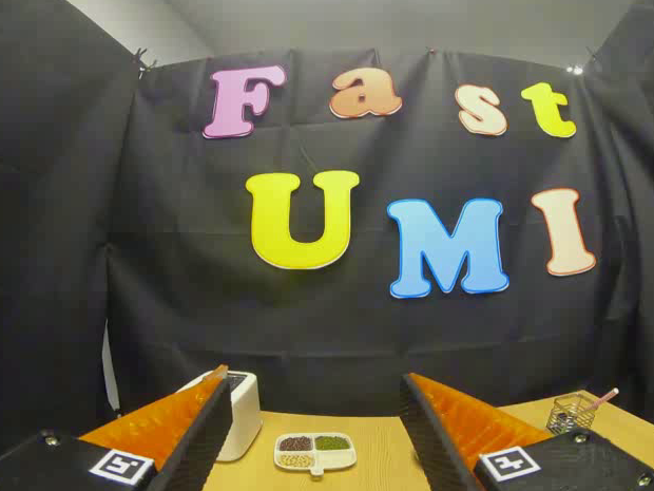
depth reading for pixel 598,208 (inches)	33.7
point-to-point distance pixel 168,386–pixel 541,163 (inches)	53.2
pixel 541,163 camera distance (inches)	35.6
pixel 195,153 range from camera (inches)	37.9
distance camera to pixel 443,172 (inches)	36.0
pixel 243,305 z-depth (inches)	34.1
